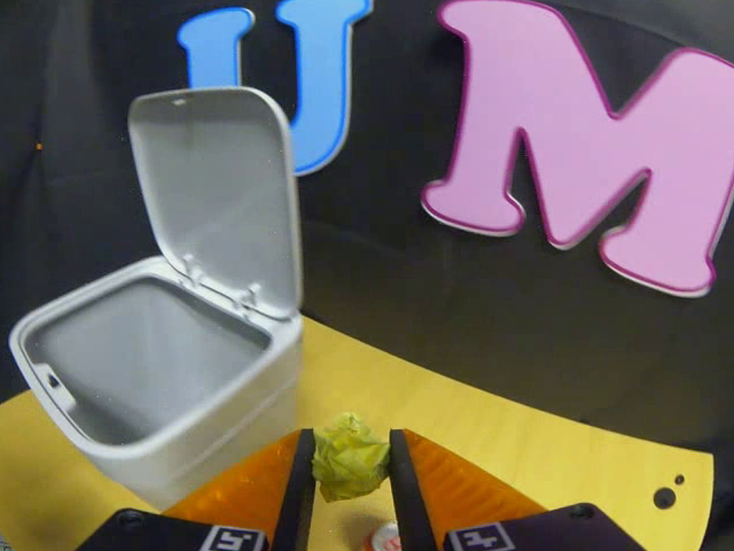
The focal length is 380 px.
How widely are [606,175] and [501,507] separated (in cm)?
35.2

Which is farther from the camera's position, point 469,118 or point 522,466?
point 522,466

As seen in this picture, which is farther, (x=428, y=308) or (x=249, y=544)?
(x=428, y=308)

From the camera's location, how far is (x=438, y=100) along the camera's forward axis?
1.126 ft

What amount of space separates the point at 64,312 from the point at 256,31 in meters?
0.44

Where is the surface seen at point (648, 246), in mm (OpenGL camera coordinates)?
(307, 37, -306)

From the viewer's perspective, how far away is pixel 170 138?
0.25m

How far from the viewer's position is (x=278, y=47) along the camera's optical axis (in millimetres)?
372

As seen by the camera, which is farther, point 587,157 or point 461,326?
point 461,326

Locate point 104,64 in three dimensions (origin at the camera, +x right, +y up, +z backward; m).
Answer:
(-0.406, 0.389, -0.369)

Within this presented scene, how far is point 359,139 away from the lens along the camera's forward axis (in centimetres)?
41.4

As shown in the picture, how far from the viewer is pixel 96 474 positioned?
0.38m

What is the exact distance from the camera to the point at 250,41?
1.232 feet

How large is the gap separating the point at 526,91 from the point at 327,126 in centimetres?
24.5

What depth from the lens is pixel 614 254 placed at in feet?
1.10

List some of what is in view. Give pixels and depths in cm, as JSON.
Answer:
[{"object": "crumpled yellow-green paper", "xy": [351, 457], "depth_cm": 11.8}, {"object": "red pop can", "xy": [385, 544], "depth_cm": 25.3}]

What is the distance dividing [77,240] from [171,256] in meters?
0.42

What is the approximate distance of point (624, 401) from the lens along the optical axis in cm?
42.8
